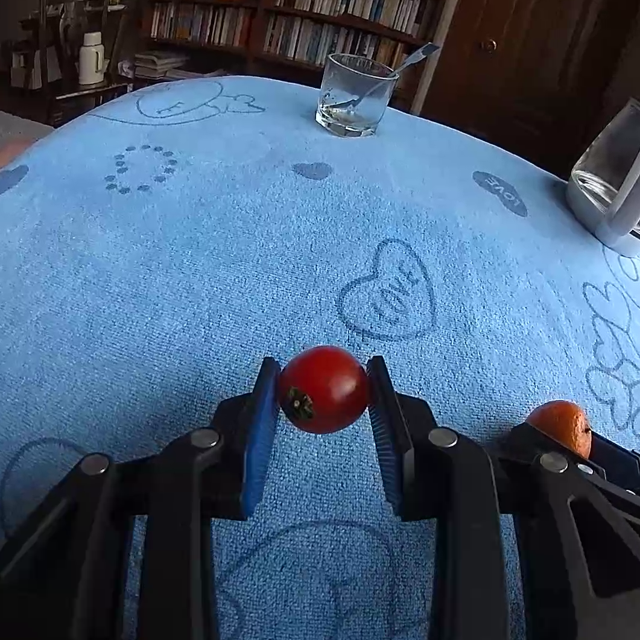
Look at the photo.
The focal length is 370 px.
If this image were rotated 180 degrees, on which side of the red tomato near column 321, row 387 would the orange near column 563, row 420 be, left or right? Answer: left
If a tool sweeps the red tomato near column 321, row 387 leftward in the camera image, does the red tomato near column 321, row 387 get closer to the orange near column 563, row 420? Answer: no
